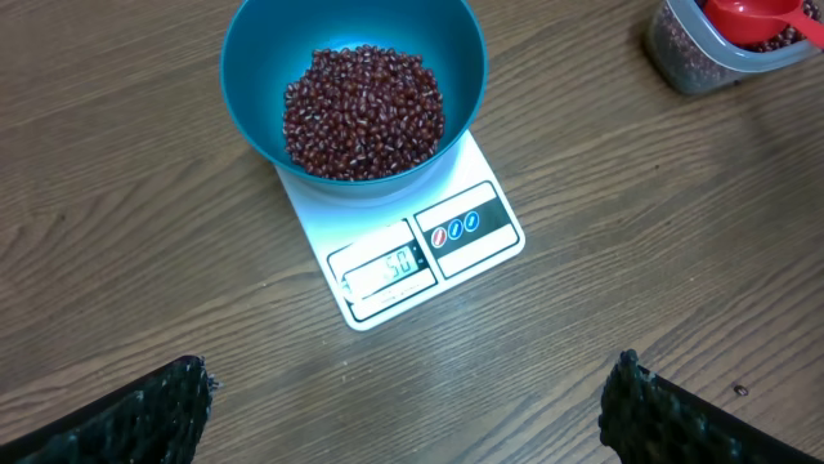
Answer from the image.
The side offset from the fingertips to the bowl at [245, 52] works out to 11.1 cm to the left.
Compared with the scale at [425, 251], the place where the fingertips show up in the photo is lower.
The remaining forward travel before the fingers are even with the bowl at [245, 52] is 22.9 cm.
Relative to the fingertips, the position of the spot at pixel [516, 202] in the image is higher.
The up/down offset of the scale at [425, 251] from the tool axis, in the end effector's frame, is 8.1 cm down.
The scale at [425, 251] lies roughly 22.5 cm from the fingertips.
